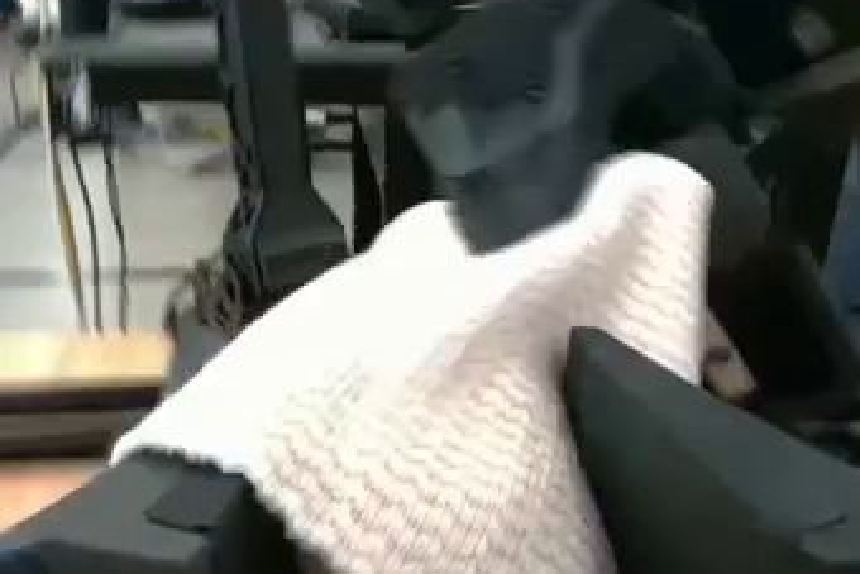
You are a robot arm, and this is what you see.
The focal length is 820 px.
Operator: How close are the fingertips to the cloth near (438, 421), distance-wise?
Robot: I'd put it at 23 millimetres.
